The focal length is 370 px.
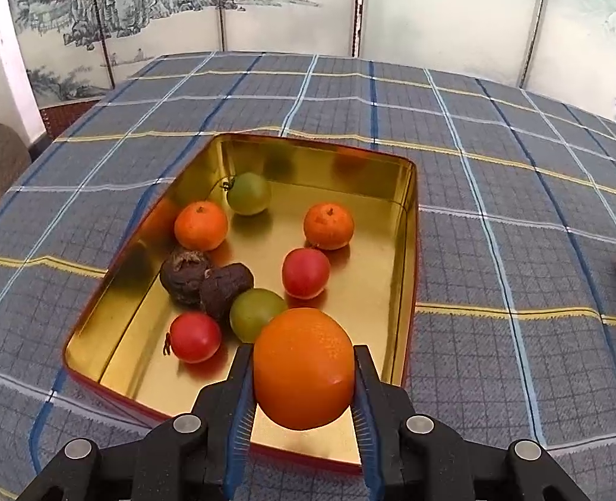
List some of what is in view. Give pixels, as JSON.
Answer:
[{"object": "gold-lined red tin", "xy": [410, 238]}]

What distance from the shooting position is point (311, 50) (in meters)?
0.958

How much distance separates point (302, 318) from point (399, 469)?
0.058m

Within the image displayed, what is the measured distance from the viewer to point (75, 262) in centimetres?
26.3

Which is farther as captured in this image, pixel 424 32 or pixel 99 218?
pixel 424 32

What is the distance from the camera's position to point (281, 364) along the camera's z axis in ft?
0.330

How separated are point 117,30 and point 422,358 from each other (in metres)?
1.439

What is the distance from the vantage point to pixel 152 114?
44.8 cm

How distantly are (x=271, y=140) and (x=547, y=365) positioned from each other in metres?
0.282

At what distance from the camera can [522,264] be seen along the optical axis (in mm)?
275

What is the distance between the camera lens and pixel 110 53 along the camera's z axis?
3.649 ft

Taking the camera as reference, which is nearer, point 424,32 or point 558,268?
point 558,268

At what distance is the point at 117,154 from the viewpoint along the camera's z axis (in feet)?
1.239

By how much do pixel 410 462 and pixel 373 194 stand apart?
0.273 metres

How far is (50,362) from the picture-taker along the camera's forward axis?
200 millimetres

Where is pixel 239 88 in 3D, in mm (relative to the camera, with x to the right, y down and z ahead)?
(-101, -244, 504)

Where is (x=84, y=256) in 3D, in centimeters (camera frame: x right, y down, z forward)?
(-18.9, 0.4, 26.7)

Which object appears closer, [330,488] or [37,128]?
[330,488]
